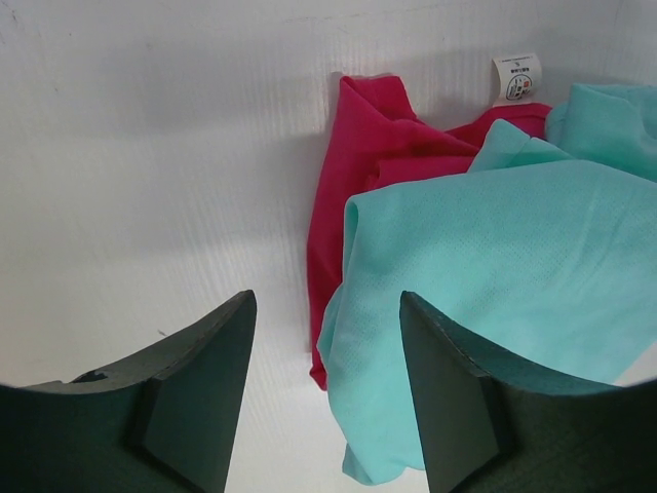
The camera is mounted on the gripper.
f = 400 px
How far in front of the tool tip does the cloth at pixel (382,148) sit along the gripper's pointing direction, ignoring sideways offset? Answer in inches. 3.3 inches
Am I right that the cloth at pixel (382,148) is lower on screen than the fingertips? no
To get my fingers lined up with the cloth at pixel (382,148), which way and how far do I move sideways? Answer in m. 0.027 meters to the right
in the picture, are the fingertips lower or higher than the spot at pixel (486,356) higher
